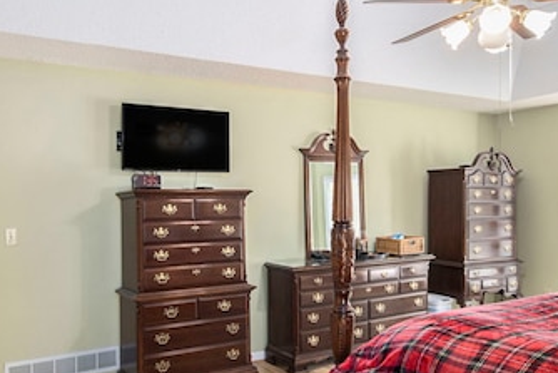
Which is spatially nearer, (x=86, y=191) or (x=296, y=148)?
(x=86, y=191)

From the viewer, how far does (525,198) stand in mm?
5637

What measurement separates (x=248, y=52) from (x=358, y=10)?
3.02 feet

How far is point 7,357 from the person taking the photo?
328 centimetres

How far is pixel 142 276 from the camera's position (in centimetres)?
334

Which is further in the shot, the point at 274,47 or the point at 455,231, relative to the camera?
the point at 455,231

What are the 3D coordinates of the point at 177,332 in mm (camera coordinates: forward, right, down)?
(3398, -705, 1008)

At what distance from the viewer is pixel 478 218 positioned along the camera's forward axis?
5.13m

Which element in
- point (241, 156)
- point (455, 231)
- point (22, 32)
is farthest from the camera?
point (455, 231)

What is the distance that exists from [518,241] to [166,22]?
4.46 meters

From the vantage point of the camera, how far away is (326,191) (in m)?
4.71

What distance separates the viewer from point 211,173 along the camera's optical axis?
13.4 feet

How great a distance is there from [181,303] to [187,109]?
1.51m

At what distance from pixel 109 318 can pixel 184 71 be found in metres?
1.93

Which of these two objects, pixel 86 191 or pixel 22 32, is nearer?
pixel 22 32

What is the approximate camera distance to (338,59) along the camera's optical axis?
6.73 ft

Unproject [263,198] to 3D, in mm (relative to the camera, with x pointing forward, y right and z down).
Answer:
(4393, -149, 107)

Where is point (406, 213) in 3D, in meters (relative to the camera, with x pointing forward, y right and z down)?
(5.31, 1.31, 0.29)

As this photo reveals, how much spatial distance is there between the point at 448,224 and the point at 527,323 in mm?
3410

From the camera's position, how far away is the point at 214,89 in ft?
13.6

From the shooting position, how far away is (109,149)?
370 centimetres

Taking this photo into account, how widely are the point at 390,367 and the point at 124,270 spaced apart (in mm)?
2464

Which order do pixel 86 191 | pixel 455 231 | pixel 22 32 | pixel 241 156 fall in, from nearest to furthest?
pixel 22 32
pixel 86 191
pixel 241 156
pixel 455 231
